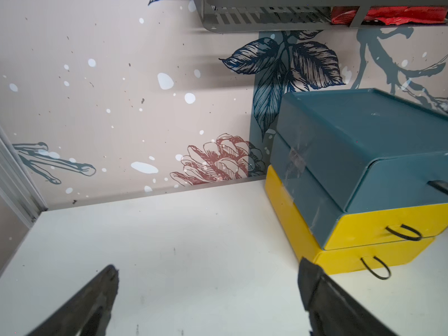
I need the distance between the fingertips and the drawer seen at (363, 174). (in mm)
188
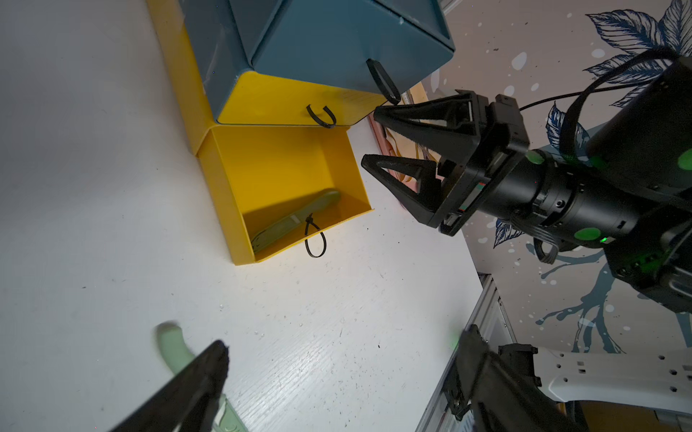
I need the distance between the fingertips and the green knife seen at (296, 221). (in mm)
233
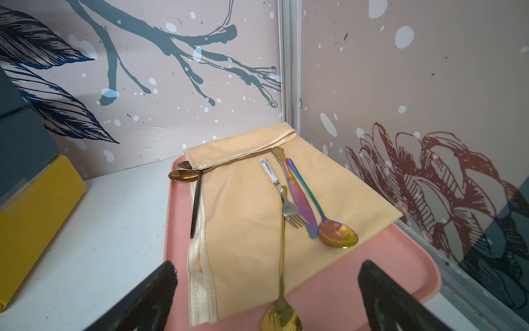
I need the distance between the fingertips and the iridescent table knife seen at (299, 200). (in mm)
192
